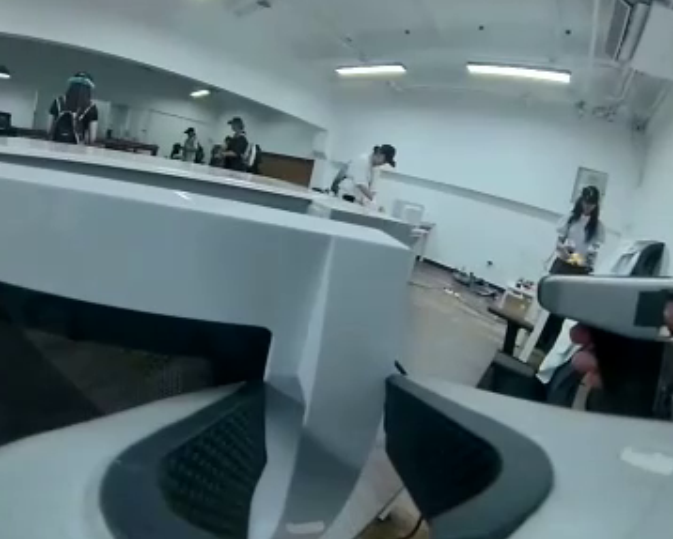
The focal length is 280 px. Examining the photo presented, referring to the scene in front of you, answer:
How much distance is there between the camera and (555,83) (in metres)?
3.286

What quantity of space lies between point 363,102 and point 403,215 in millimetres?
4096

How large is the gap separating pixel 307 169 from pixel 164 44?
3.655 m

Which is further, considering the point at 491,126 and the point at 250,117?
the point at 250,117

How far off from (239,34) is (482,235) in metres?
5.488

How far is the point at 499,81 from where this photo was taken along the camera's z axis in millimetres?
3740

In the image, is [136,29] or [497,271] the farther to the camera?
[497,271]

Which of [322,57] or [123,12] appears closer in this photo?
[123,12]

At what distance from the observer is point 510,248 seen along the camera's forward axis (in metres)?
4.568

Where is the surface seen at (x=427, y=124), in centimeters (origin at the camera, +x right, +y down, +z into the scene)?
(175.8, -270.7, 486.6)

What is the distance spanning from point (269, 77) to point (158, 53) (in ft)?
6.840

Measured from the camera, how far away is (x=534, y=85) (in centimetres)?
350.0

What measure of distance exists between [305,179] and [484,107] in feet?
12.627

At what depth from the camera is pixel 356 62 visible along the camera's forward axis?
452.0cm

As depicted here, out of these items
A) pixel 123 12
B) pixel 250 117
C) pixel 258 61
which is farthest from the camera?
pixel 250 117

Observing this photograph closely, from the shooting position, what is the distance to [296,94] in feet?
16.733

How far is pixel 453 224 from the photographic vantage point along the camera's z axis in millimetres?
5000

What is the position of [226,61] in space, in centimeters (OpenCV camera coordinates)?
(-179.8, -346.1, 378.8)

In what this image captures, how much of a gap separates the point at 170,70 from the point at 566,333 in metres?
5.209

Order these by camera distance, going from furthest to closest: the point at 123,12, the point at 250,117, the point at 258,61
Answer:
the point at 250,117 → the point at 258,61 → the point at 123,12

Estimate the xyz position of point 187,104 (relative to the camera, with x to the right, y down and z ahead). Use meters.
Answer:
(-2.882, -3.195, 4.531)

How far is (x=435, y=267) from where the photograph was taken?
204.23 inches

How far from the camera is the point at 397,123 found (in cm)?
514.2
